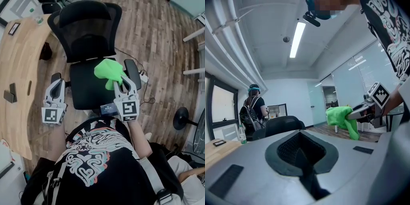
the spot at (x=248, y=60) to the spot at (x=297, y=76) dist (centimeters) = 226
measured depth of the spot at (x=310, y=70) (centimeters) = 310
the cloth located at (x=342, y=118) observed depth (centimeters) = 24
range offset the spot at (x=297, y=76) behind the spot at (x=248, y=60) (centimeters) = 215
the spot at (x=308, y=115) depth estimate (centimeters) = 276
